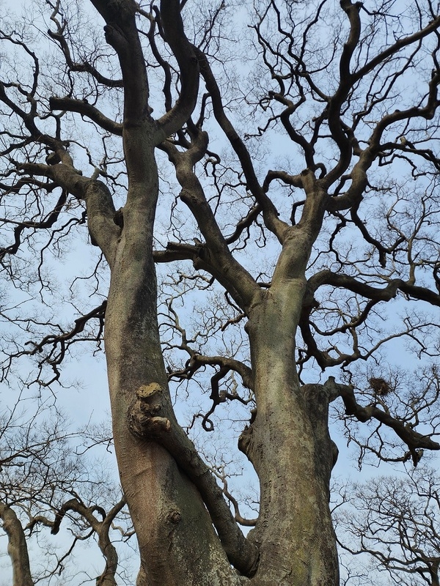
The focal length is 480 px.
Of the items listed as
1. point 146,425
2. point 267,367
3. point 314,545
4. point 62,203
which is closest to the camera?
point 146,425

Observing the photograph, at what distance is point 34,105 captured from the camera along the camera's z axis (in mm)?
5320

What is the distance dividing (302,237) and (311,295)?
0.61 metres

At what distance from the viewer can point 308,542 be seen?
8.61ft

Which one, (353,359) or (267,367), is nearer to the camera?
(267,367)

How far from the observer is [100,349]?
7.21m

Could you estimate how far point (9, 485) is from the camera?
341cm

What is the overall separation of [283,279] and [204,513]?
2715mm

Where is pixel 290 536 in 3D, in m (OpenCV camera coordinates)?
(0.39, 1.33, 2.62)

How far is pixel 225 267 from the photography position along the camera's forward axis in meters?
4.80

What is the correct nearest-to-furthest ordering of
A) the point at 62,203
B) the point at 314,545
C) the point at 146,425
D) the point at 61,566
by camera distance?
1. the point at 146,425
2. the point at 314,545
3. the point at 62,203
4. the point at 61,566

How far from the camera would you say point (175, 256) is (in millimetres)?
5477

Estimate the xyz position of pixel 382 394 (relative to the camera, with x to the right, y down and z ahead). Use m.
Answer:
(2.15, 1.35, 6.38)

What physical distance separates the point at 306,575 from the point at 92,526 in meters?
6.05

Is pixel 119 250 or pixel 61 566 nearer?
pixel 119 250

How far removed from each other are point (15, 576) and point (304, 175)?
19.4ft

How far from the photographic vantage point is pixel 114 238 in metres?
3.53

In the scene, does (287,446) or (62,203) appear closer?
(287,446)

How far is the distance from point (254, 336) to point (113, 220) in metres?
1.50

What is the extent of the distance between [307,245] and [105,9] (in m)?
2.77

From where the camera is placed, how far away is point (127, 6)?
3.19 meters

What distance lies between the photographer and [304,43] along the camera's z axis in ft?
20.6

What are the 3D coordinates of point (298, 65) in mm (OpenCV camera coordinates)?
(1035, -3017, 6375)
